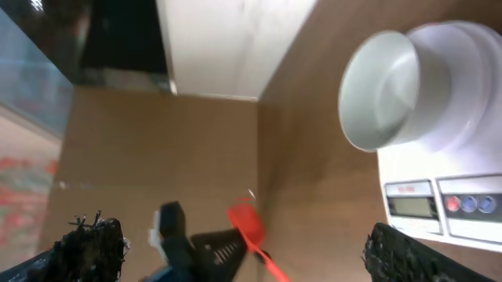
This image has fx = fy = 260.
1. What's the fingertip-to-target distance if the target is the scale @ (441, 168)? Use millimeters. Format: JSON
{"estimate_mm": 244}
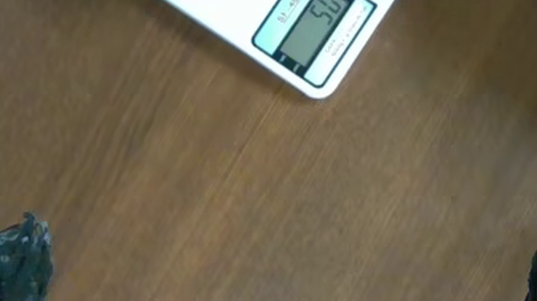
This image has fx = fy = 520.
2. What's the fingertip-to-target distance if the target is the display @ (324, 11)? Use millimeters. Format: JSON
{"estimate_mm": 254}
